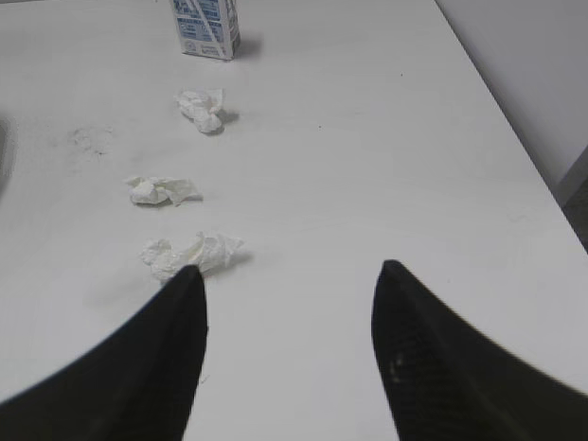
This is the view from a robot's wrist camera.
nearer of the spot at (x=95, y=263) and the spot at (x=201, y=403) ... The spot at (x=201, y=403).
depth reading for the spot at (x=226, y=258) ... 39 cm.
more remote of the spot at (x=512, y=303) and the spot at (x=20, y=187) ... The spot at (x=20, y=187).
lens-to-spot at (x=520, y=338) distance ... 34 cm.
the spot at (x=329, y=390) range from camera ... 33 cm.
